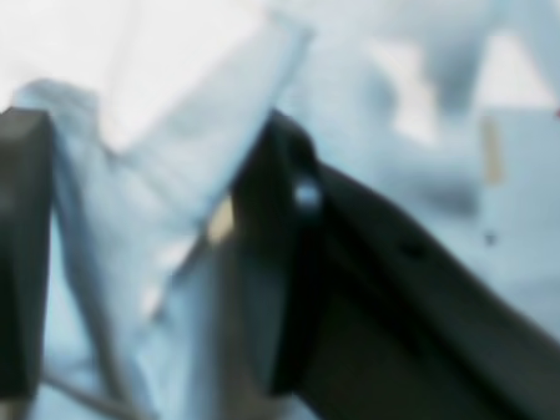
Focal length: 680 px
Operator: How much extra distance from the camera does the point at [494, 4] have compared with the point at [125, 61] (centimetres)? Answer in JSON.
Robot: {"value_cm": 2.1}
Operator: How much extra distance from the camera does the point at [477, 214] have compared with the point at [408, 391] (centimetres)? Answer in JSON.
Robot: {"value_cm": 5.5}
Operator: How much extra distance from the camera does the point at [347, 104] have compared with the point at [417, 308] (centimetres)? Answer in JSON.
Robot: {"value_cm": 3.9}
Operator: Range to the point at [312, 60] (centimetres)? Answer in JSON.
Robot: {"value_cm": 11.2}
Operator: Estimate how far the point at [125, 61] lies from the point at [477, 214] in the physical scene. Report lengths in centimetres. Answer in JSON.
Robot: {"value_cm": 6.8}
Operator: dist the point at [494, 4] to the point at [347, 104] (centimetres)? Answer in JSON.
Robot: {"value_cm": 3.5}
